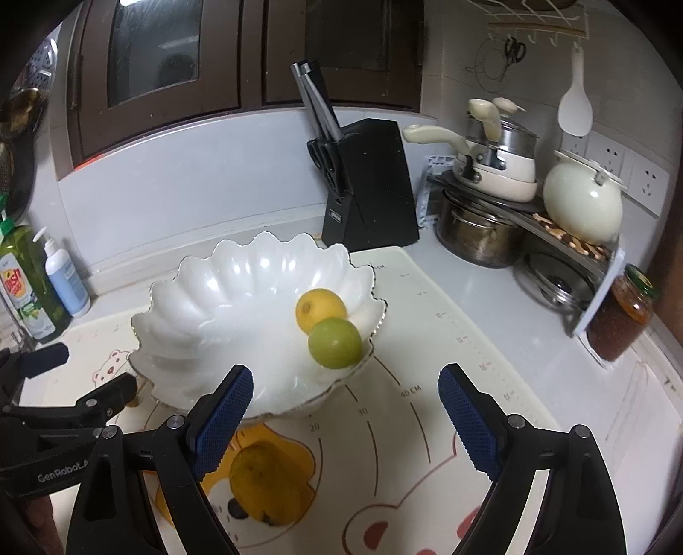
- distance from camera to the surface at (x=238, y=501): 14.2 cm.
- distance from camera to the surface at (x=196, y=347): 28.1 cm.
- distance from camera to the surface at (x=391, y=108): 48.1 cm.
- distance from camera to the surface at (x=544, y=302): 38.0 cm.
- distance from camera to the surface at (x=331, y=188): 40.7 cm.
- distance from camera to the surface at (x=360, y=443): 21.5 cm.
